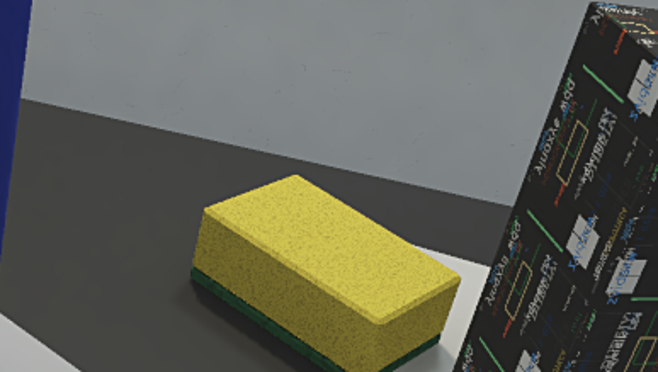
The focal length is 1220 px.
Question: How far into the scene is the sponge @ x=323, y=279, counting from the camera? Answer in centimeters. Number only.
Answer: 54.2

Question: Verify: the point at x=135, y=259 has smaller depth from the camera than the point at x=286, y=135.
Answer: Yes.

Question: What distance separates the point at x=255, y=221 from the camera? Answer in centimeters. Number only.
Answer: 57.1

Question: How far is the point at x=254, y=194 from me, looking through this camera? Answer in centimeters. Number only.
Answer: 59.3

